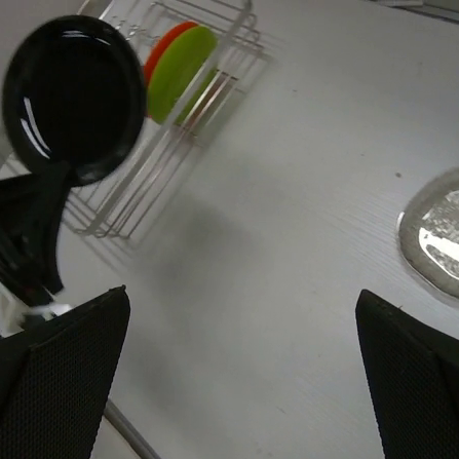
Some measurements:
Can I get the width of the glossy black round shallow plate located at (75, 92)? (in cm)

Something like 13.8 centimeters.

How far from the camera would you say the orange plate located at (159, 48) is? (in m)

It's roughly 0.518 meters from the lens.

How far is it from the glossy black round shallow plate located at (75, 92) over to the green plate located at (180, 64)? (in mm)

I'd say 197 millimeters.

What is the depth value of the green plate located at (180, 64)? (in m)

It's roughly 0.534 meters from the lens.

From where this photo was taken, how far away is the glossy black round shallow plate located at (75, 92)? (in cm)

Roughly 37.9 centimeters from the viewpoint.

